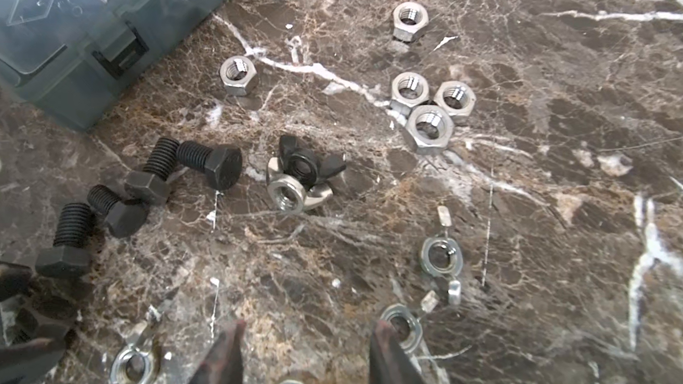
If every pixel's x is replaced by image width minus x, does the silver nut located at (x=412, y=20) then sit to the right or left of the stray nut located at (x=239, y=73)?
left
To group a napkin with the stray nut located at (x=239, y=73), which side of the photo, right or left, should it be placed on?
left
